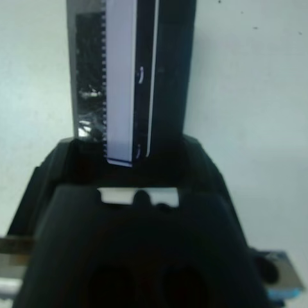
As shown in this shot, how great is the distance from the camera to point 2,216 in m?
0.12

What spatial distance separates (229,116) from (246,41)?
5.6 centimetres

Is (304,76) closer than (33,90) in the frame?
No

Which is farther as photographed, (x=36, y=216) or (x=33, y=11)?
(x=33, y=11)

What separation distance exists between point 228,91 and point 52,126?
0.13 m

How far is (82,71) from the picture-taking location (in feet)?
0.27

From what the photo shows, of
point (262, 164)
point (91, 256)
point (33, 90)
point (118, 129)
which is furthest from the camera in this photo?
point (262, 164)

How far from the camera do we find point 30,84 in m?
0.12

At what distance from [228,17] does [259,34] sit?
0.03 meters

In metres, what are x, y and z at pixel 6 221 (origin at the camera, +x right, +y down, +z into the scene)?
(-0.099, 0.046, 0.115)

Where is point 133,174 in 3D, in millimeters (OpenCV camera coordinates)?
(-11, 11, 99)

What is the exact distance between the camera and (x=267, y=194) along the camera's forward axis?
14.5cm

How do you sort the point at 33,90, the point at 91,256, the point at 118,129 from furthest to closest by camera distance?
1. the point at 33,90
2. the point at 118,129
3. the point at 91,256

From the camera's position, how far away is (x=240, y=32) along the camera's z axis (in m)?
0.14

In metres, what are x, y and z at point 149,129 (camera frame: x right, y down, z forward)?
(-0.002, -0.012, 0.092)

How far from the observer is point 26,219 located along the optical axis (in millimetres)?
57

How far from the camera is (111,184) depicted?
99 mm

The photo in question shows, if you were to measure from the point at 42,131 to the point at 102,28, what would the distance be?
8.0 cm

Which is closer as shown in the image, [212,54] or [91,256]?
[91,256]

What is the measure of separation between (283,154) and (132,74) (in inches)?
4.92

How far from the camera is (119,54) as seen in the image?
8.0cm

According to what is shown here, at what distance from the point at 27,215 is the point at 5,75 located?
113 mm

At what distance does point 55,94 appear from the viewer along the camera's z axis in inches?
4.87
